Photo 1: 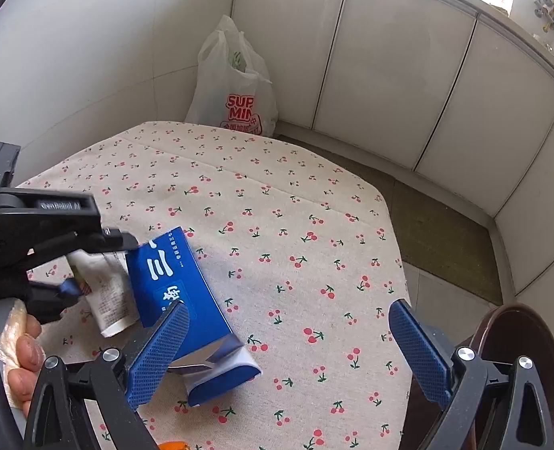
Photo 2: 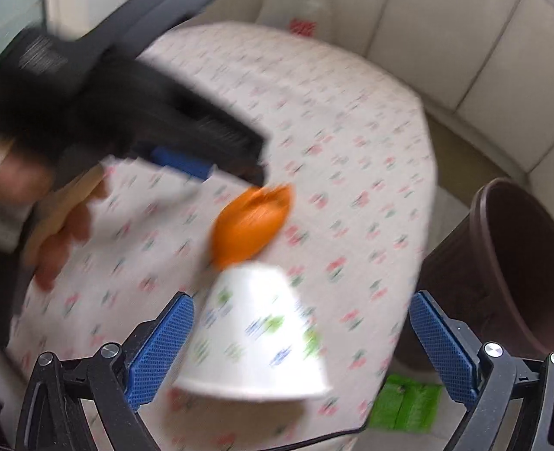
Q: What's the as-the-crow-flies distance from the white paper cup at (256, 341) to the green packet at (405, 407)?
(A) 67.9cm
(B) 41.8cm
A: B
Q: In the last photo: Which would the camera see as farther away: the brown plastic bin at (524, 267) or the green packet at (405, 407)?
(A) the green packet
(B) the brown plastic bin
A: A
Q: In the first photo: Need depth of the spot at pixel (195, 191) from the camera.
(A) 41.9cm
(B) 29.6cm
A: B
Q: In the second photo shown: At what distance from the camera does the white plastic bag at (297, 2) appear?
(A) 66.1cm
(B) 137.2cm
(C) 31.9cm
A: A
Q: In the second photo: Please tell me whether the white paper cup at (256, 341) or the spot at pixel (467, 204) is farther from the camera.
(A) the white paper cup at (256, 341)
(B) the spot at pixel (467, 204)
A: B
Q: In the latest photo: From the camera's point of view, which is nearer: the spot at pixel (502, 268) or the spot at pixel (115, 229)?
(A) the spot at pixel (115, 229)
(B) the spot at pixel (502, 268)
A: A
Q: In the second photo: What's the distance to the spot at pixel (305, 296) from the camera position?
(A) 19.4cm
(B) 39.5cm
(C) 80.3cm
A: A
